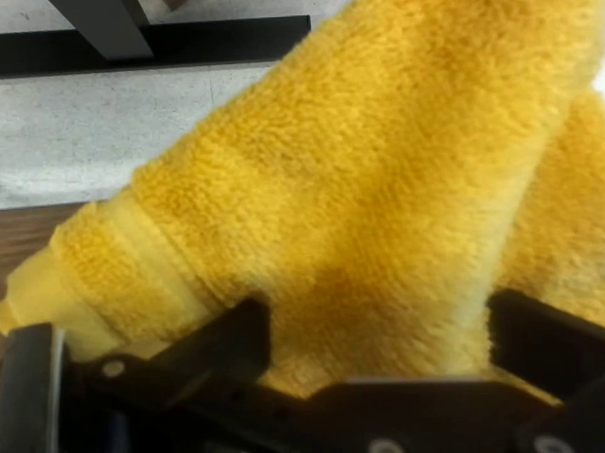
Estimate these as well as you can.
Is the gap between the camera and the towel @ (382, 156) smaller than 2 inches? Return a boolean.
False

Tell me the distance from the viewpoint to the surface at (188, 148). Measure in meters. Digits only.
0.12

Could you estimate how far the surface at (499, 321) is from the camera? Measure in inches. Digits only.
5

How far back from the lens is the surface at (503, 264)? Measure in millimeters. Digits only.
136

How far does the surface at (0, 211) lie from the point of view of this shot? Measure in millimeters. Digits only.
138

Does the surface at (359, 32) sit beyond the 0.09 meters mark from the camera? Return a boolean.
True

